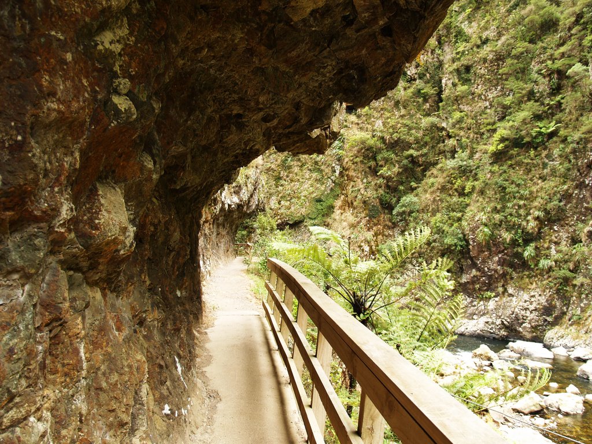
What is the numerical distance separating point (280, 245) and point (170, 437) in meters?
2.59

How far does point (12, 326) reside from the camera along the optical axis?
925 mm

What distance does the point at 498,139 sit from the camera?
1641cm

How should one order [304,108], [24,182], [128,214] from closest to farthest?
1. [24,182]
2. [128,214]
3. [304,108]

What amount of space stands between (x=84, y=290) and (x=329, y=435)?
2641mm

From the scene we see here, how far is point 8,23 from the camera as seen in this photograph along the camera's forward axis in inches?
35.9

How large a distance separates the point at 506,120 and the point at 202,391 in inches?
745

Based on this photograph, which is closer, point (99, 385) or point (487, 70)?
point (99, 385)

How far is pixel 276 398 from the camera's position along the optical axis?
9.82ft

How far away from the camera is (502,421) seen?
266 inches

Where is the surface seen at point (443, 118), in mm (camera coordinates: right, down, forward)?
(8494, -5958, 19734)

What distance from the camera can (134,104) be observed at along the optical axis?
142cm

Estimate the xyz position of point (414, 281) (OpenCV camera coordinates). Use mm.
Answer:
(1491, 751, 4289)

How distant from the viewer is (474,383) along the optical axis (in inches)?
165

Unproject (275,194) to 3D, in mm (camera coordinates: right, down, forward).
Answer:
(-1477, -1976, 24594)

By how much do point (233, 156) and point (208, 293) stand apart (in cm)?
436

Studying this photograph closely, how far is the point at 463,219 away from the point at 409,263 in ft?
10.8

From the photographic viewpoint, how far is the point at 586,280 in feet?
40.9

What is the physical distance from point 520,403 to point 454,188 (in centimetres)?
1190

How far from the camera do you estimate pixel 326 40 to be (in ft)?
8.50

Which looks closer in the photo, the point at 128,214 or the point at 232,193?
the point at 128,214

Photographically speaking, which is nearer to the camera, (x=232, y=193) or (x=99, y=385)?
(x=99, y=385)

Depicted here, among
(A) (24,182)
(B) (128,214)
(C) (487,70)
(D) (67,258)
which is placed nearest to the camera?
(A) (24,182)
